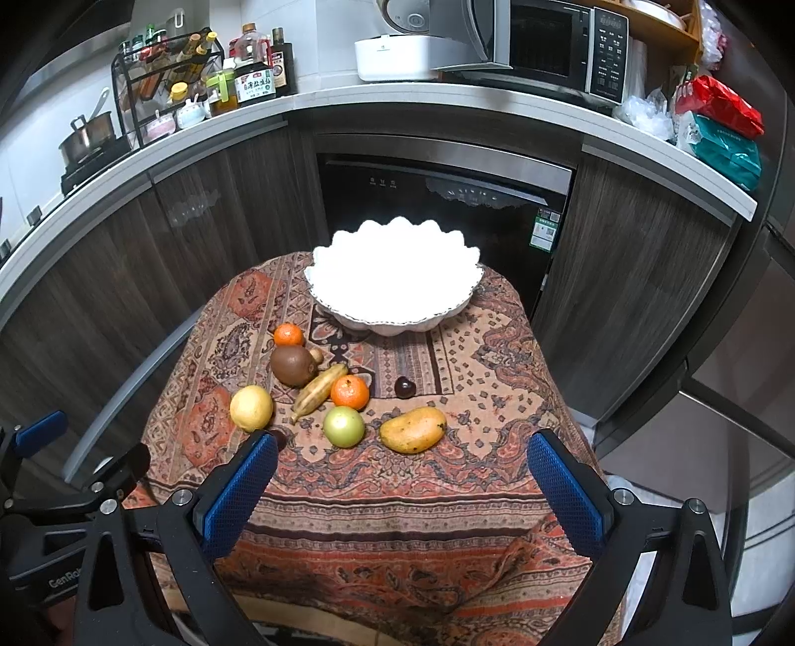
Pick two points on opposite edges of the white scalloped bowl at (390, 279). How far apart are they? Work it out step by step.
Actual size ≈ 27.3 cm
Edge pixels: (310, 288), (478, 264)
Size in the image = √((478 − 310)² + (288 − 264)²) = 170 px
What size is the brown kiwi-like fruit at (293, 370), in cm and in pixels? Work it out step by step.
Actual size ≈ 5.4 cm
Edge pixels: (293, 345), (293, 386)
Size in the image = 386 − 345 = 41 px
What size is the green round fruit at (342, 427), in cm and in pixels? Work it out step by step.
Actual size ≈ 4.7 cm
Edge pixels: (329, 441), (358, 412)
Size in the image = √((358 − 329)² + (441 − 412)²) = 41 px
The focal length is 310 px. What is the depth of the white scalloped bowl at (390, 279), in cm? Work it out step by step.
Depth = focal length × actual size / size in the image = 310 × 27.3 / 170 = 49.8 cm
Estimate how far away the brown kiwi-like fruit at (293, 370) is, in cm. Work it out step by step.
Depth = focal length × actual size / size in the image = 310 × 5.4 / 41 = 40.8 cm
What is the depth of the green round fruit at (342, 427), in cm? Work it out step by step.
Depth = focal length × actual size / size in the image = 310 × 4.7 / 41 = 35.5 cm
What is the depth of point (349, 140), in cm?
57.8
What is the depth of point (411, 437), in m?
0.326
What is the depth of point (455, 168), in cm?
52.0
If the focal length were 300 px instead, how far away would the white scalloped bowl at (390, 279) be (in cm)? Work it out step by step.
Depth = focal length × actual size / size in the image = 300 × 27.3 / 170 = 48.2 cm
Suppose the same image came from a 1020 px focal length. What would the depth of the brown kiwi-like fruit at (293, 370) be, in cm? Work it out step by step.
Depth = focal length × actual size / size in the image = 1020 × 5.4 / 41 = 134.3 cm
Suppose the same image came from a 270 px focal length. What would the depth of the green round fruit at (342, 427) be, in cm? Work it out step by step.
Depth = focal length × actual size / size in the image = 270 × 4.7 / 41 = 31.0 cm
